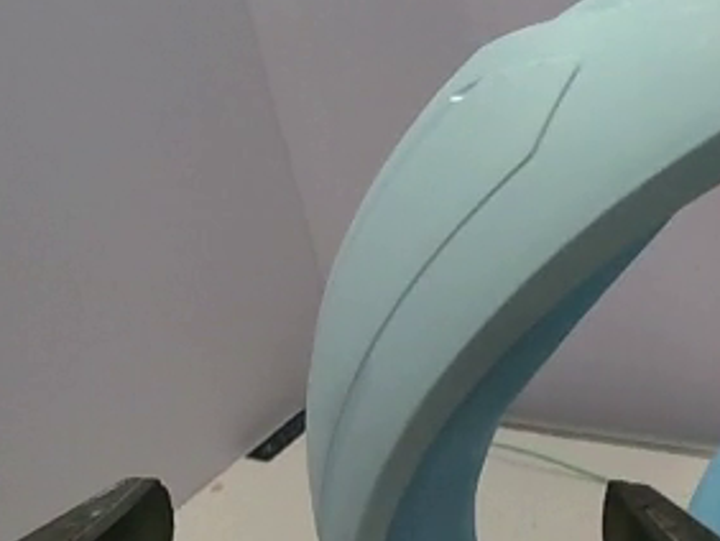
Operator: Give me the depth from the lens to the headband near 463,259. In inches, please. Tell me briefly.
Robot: I'd estimate 5.2 in.
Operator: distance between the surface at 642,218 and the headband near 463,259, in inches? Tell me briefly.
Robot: Roughly 1.0 in in a straight line.
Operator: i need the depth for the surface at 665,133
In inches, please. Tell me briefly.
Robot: The surface at 665,133 sits about 4.6 in away.
